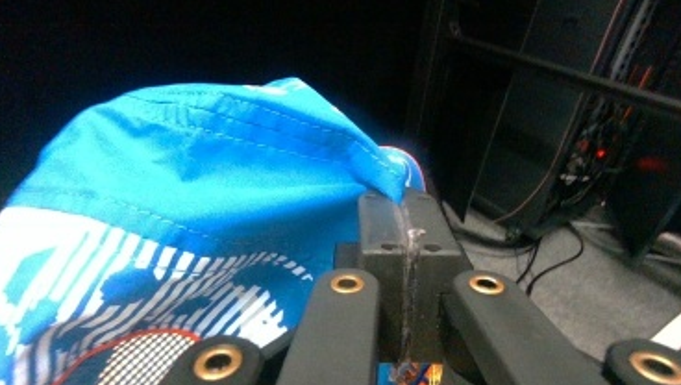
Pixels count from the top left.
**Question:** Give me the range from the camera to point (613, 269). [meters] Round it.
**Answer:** 1.59 meters.

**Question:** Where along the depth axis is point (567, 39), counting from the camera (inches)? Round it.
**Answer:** 46 inches.

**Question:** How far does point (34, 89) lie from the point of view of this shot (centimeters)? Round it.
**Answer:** 80 centimeters.

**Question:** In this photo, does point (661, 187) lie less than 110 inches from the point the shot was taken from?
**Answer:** Yes.

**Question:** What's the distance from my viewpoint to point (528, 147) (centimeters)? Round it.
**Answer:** 137 centimeters.

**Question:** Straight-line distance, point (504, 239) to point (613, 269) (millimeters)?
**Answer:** 442 millimeters.

